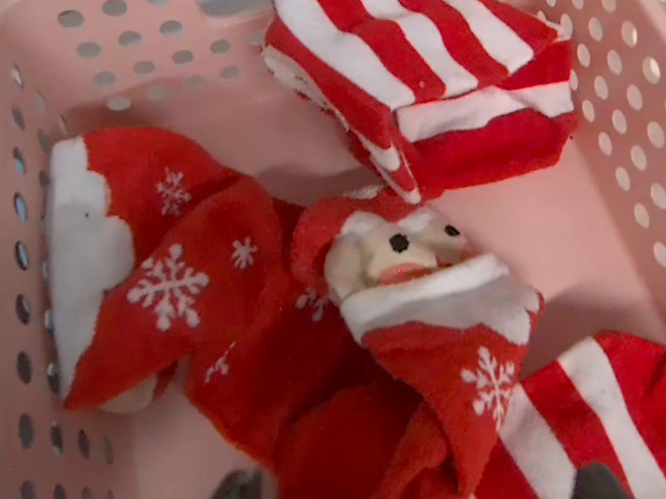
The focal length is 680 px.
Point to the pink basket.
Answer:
(114,12)

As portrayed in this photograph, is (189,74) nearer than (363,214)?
No

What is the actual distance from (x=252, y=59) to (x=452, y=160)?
90 mm

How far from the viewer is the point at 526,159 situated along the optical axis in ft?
0.88

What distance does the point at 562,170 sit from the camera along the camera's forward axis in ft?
0.89

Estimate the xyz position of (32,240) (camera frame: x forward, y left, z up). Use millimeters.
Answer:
(214, 87, 5)

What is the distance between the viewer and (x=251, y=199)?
23.5 centimetres

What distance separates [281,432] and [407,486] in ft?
0.25

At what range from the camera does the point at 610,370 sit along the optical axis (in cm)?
22.5

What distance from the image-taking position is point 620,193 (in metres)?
0.25

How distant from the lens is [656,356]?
0.23 meters

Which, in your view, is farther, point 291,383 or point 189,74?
point 189,74

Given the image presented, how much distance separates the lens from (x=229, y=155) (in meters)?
0.29

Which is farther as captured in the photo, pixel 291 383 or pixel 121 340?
pixel 291 383

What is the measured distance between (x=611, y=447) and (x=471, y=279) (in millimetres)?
63

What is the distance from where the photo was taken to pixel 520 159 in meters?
0.27

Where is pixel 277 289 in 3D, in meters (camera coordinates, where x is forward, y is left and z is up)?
(0.245, 0.018, -0.011)

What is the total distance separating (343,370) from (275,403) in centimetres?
2.5
